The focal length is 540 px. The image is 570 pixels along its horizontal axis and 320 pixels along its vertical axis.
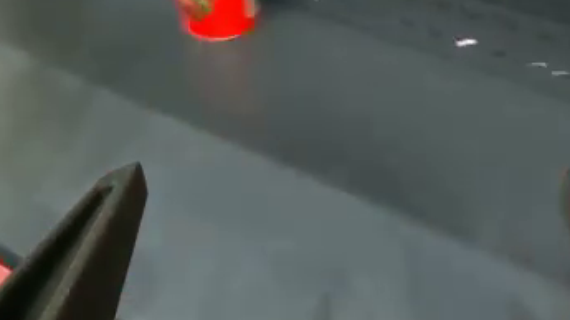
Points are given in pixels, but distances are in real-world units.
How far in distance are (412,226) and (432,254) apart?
23mm

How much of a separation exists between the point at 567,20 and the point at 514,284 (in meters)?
0.186

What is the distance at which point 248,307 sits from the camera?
0.310m

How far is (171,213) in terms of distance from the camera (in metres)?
0.357

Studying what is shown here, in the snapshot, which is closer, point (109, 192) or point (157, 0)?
point (109, 192)

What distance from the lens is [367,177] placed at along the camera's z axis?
365mm

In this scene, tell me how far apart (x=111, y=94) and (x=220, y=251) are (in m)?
0.172

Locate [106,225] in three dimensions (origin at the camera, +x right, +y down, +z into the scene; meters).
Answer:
(-0.033, 0.012, 0.101)

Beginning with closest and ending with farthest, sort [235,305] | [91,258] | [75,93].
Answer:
[91,258] < [235,305] < [75,93]

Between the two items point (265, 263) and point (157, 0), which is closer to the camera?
point (265, 263)

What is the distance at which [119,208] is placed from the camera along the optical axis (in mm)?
108

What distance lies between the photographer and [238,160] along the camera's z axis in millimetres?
382

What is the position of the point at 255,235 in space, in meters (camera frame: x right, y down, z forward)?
(-0.018, 0.048, 0.342)

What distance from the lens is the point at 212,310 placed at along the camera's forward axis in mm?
310

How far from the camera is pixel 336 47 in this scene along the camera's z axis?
1.452ft

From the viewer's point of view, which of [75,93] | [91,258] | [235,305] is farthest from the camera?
[75,93]

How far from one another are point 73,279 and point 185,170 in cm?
29.6

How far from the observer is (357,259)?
0.325 meters

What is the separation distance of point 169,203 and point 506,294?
0.718 feet

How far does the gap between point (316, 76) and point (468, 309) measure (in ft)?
0.699

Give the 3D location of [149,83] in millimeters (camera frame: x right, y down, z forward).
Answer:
(-105, -60, 436)

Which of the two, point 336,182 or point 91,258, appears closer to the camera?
point 91,258

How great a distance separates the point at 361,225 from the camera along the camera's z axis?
1.118ft
